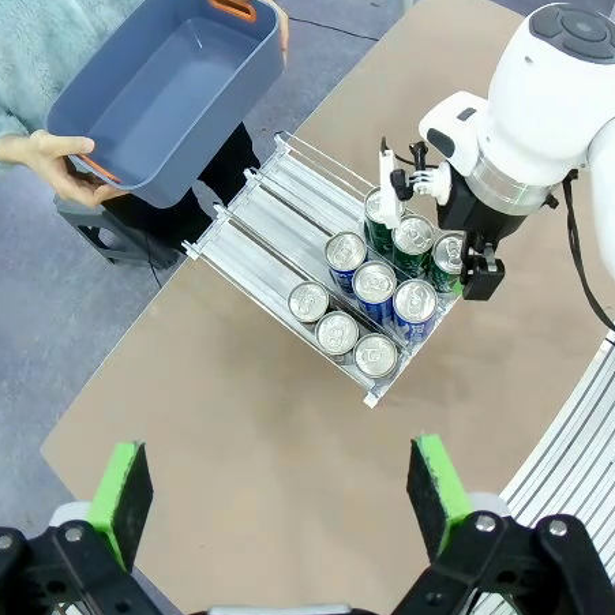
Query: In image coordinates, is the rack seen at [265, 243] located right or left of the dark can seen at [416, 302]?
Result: left
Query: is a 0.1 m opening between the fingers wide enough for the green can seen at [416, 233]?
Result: Yes.
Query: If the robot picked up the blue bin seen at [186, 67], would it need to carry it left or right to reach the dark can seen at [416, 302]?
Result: right
